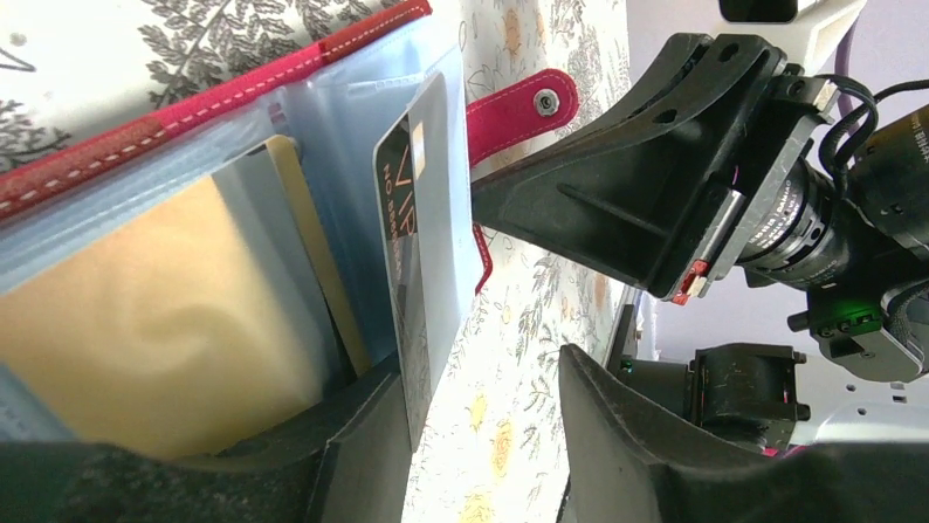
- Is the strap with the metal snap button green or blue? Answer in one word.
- Red
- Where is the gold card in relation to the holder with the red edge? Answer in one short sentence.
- The gold card is inside the open holder, in one of its clear plastic sleeves.
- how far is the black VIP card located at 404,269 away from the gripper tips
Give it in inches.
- The fingertips are 1.9 inches from the black VIP card located at 404,269.
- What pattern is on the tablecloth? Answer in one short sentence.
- It has a printed pattern of leafy sprigs and plants on a pale background.
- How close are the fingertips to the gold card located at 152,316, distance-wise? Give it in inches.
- Approximately 3.4 inches.
